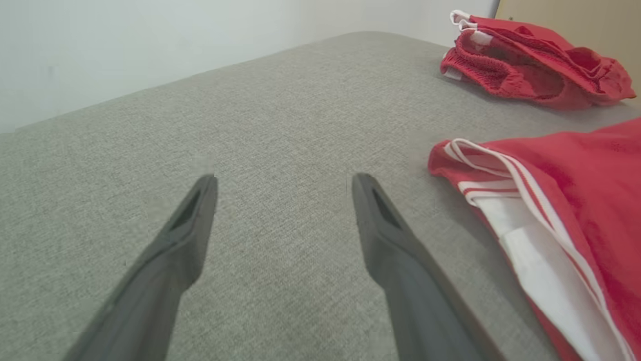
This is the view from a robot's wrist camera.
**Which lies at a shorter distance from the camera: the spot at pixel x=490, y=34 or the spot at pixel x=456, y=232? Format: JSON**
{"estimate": "spot at pixel x=456, y=232"}

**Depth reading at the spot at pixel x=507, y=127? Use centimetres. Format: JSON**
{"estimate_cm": 29.7}

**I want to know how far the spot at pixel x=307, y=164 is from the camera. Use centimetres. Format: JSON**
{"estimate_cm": 23.1}

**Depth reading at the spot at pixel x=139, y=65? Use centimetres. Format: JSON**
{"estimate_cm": 48.7}

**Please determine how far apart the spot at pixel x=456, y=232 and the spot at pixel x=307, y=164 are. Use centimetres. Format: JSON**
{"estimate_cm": 10.0}

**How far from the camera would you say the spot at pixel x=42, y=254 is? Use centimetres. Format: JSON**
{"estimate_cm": 15.5}

